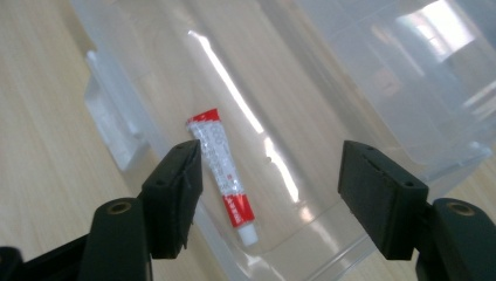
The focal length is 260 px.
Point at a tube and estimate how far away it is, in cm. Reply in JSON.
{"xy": [224, 168], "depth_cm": 23.1}
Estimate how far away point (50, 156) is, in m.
0.236
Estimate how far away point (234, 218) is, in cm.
22.2
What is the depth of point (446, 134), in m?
0.276
